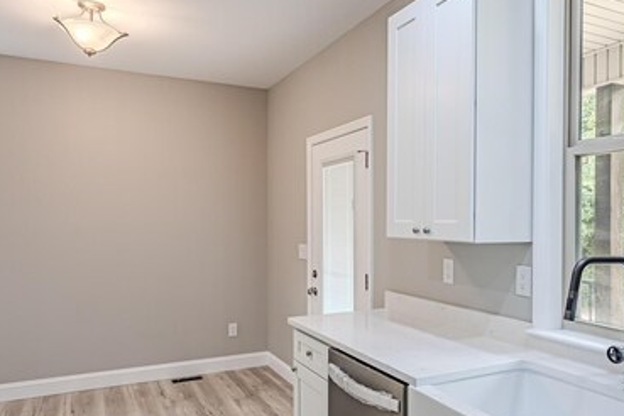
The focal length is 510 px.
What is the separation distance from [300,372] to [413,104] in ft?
4.66

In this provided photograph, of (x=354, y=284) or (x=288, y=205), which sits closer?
(x=354, y=284)

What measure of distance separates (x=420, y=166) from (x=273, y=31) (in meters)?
1.80

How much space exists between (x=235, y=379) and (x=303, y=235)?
4.69 ft

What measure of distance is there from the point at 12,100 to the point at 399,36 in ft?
10.6

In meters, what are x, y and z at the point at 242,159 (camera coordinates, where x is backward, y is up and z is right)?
(-4.85, 0.45, -0.64)

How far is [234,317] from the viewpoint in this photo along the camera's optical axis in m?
4.74

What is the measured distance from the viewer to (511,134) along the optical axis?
6.41ft

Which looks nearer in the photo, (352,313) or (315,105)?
(352,313)

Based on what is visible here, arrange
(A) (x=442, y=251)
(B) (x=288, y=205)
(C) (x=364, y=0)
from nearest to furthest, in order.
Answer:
(A) (x=442, y=251) < (C) (x=364, y=0) < (B) (x=288, y=205)

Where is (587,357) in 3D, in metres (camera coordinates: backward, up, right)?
(-1.69, -0.52, 0.97)

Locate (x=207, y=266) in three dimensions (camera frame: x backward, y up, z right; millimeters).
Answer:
(-4681, -539, -942)

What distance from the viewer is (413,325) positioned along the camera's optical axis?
97.3 inches

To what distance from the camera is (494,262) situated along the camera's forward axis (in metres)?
2.17

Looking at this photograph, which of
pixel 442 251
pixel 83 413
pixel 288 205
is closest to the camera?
pixel 442 251

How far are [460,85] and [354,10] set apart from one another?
1411mm

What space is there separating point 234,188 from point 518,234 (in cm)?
325

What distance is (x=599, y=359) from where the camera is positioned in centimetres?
165

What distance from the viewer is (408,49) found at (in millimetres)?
2314

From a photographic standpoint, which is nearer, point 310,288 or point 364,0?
point 364,0

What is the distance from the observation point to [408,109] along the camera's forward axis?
2.30 meters

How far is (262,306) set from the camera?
487 cm

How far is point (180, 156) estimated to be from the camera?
15.1 ft
